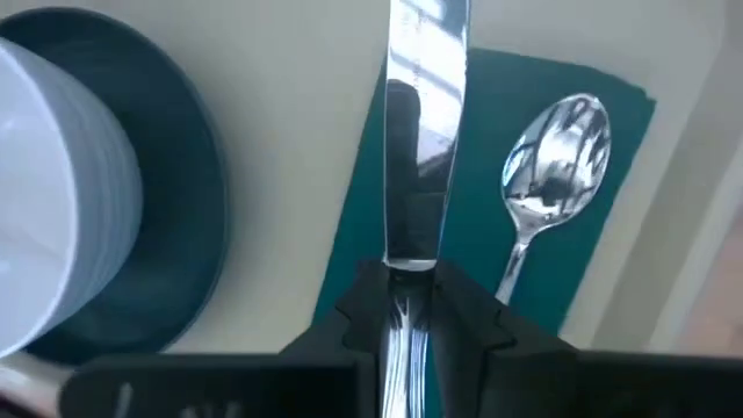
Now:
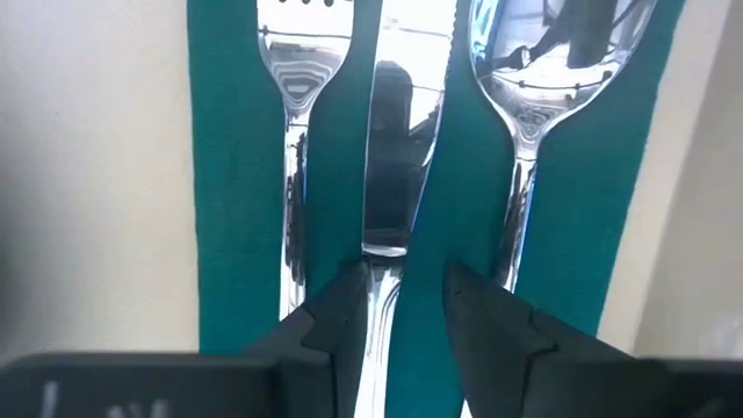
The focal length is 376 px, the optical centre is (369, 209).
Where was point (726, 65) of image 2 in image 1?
[636, 223]
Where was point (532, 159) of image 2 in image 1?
[526, 243]
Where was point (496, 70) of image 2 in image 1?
[510, 198]
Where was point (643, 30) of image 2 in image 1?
[594, 194]
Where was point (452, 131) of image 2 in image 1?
[482, 222]
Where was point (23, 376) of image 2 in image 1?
on the gripper
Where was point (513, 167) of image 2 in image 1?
[512, 248]
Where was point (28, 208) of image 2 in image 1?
[253, 206]
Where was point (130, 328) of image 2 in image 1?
[281, 282]
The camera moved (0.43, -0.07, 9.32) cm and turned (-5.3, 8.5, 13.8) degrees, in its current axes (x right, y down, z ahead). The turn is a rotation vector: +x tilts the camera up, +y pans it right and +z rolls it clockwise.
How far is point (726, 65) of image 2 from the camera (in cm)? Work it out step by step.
Match in image 1: (636, 223)
Lens distortion: small
Corrected for the turn = (636, 223) rotated by (5.3, -8.5, -13.8) degrees = (554, 136)
Parallax in x = 554 - 726 = -172 px
Pixels from centre = 554 - 369 = 185 px
Depth = (focal length · move right - pixels from centre · move ahead) / parallax = (376 · 0.43 - 185 · 9.32) / (-172) = (161.68 - 1724.2) / (-172) = -1562.52 / (-172) = 9.1 cm
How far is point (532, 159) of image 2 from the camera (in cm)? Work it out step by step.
Match in image 1: (526, 243)
Lens distortion: small
Corrected for the turn = (526, 243) rotated by (5.3, -8.5, -13.8) degrees = (464, 178)
Parallax in x = 464 - 532 = -68 px
Pixels from centre = 464 - 369 = 95 px
Depth = (focal length · move right - pixels from centre · move ahead) / parallax = (376 · 0.43 - 95 · 9.32) / (-68) = (161.68 - 885.4) / (-68) = -723.72 / (-68) = 10.6 cm
